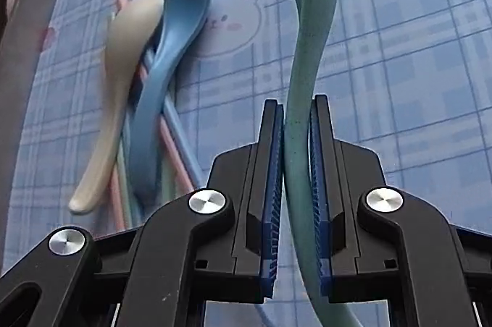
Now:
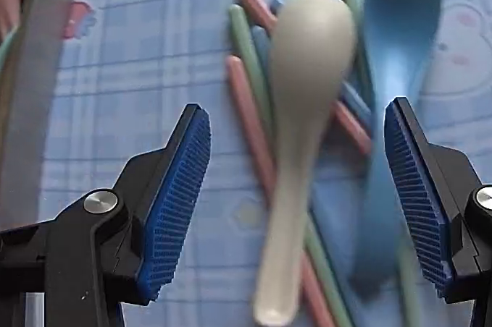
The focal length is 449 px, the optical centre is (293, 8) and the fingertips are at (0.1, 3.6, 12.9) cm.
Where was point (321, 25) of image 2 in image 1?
[134, 15]
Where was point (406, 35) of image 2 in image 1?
[186, 12]
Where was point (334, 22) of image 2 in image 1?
[144, 12]
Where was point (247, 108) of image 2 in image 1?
[102, 78]
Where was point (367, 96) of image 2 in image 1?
[154, 58]
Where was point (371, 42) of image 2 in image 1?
[165, 21]
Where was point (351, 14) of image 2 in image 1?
[164, 5]
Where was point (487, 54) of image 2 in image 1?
[255, 18]
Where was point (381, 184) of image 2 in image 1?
[139, 115]
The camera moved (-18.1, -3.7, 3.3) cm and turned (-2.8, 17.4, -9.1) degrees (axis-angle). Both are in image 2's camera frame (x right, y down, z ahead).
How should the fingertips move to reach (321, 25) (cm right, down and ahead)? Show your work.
In image 1: (134, 15)
Lens distortion: small
With the camera's turn undone = (134, 15) rotated by (2.8, -17.4, 9.1) degrees = (-41, -50)
Shift in x = -41 - 321 = -362 px
Pixels from centre = -41 - 293 = -334 px
Depth = (focal length · move right - pixels from centre · move ahead) / shift = (449 · (-18.1) - (-334) · 3.3) / (-362) = (-8126.9 - (-1102.2)) / (-362) = -7024.7 / (-362) = 19.4 cm
Right of the camera = (x - centre x) · depth / focal length = (321 - 293) · 19.4 / 449 = 1.2 cm
Down from the camera = (y - centre y) · depth / focal length = (25 - 8) · 19.4 / 449 = 0.7 cm
From the fingertips = (right, down, depth) - fingertips = (1.2, 0.7, 19.4) - (0.1, 3.6, 12.9) = (1.1, -2.9, 6.5) cm
If I closed now, would that point be between the fingertips? no
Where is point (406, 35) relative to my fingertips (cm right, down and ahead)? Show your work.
In image 1: (186, 12)
Lens distortion: small
With the camera's turn undone = (186, 12) rotated by (2.8, -17.4, 9.1) degrees = (28, -42)
Shift in x = 28 - 406 = -378 px
Pixels from centre = 28 - 293 = -265 px
Depth = (focal length · move right - pixels from centre · move ahead) / shift = (449 · (-18.1) - (-265) · 3.3) / (-378) = (-8126.9 - (-874.5)) / (-378) = -7252.4 / (-378) = 19.2 cm
Right of the camera ≈ 5.0 cm
Down from the camera ≈ 1.1 cm
From the fingertips = (right, down, depth) - fingertips = (5.0, 1.1, 19.2) - (0.1, 3.6, 12.9) = (4.9, -2.5, 6.3) cm
If I closed now, would that point be between the fingertips? no
